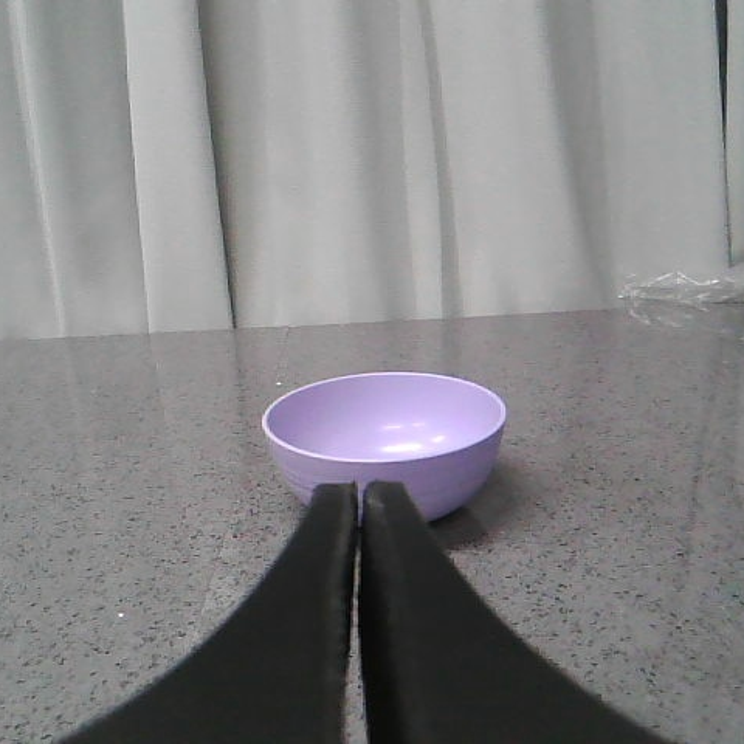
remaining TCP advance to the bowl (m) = 0.32
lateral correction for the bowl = right
